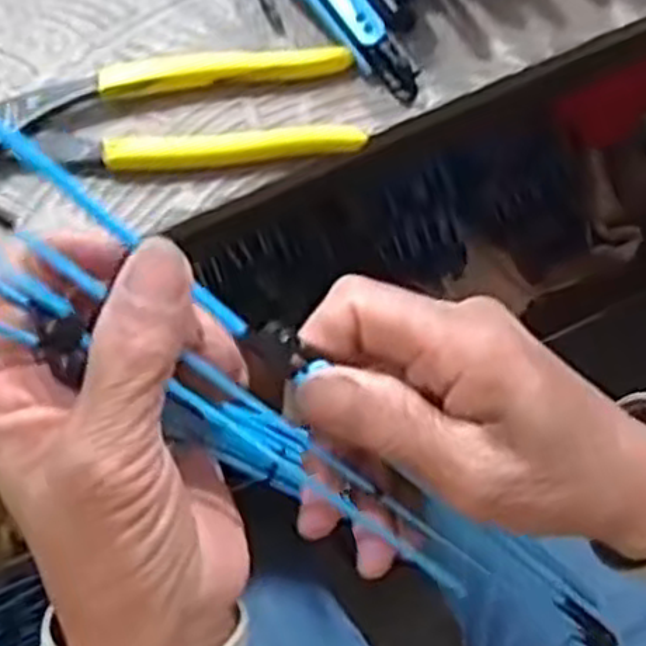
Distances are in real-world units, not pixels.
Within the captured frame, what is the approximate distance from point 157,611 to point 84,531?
0.029m

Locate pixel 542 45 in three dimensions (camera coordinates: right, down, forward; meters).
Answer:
(0.098, -0.122, 0.425)

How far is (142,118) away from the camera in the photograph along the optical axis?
419 millimetres

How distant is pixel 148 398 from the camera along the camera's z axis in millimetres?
244

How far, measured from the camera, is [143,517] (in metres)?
0.244

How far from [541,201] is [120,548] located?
0.822 meters

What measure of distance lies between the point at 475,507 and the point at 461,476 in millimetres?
10

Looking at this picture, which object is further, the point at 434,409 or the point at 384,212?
the point at 384,212

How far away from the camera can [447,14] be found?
0.433 meters

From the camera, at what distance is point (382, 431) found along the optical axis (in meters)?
0.268

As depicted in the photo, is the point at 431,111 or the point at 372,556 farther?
the point at 431,111

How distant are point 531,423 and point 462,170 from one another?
73.0 cm

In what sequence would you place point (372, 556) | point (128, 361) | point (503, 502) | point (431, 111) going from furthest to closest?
point (431, 111)
point (372, 556)
point (503, 502)
point (128, 361)

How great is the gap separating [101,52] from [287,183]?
0.102 m

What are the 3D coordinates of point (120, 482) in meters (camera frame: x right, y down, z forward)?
(-0.050, 0.040, 0.239)

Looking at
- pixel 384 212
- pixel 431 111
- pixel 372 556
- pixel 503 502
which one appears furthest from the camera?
pixel 384 212

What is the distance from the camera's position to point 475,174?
97.1 centimetres

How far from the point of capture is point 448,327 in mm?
268

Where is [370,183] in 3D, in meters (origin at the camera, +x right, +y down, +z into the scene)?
(0.045, -0.131, 0.910)

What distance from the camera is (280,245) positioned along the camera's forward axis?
2.797ft

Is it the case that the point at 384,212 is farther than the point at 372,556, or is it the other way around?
the point at 384,212

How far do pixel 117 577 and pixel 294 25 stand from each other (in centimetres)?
27.2

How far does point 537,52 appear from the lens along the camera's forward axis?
42.5 centimetres
